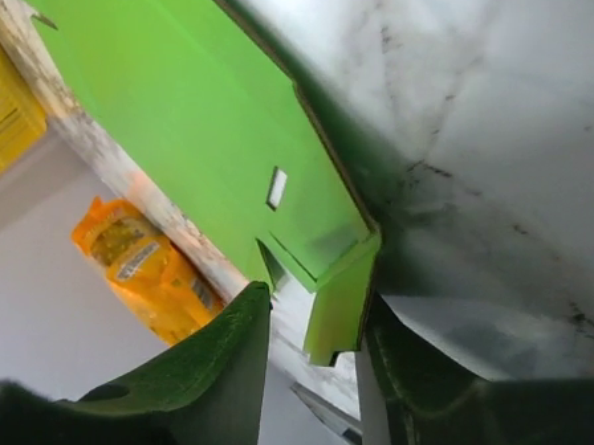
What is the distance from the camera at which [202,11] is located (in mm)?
98

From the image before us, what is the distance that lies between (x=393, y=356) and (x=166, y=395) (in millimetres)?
38

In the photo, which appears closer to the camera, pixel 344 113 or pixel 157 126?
pixel 344 113

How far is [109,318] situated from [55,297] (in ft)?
0.226

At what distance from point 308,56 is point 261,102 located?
0.023 meters

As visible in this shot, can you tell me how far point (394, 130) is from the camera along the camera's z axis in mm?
81

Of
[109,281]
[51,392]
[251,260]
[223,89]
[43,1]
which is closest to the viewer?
[223,89]

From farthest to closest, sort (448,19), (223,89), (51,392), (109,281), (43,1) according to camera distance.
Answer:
(51,392) > (109,281) > (43,1) > (223,89) > (448,19)

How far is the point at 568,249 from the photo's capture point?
2.67 inches

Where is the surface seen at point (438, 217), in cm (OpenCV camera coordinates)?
(2.5, -0.1, 8.9)

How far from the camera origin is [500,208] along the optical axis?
2.90 inches

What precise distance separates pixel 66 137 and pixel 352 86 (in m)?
0.583

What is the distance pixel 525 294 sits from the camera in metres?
0.084

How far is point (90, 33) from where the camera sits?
0.577ft

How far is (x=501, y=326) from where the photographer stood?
0.099 m

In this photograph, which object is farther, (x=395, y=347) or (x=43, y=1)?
(x=43, y=1)

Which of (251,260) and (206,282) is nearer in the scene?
(251,260)

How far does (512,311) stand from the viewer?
0.092 m

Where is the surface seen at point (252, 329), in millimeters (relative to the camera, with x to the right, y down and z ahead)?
(-9, 23, 112)

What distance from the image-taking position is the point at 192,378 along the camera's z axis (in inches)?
3.26

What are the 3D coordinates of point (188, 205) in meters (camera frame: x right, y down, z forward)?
(-0.055, -0.008, 0.271)

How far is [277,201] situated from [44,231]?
0.597m

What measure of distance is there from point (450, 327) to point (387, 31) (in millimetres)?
77
